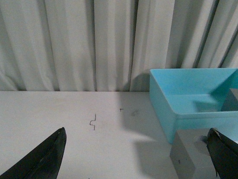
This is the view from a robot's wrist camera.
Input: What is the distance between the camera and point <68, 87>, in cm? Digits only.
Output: 61.4
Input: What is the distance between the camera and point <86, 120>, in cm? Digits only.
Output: 49.5
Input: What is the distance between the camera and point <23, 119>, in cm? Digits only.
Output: 49.2
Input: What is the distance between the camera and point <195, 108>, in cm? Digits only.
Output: 55.6
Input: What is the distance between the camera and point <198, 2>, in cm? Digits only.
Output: 48.4
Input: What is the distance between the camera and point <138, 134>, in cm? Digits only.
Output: 45.3
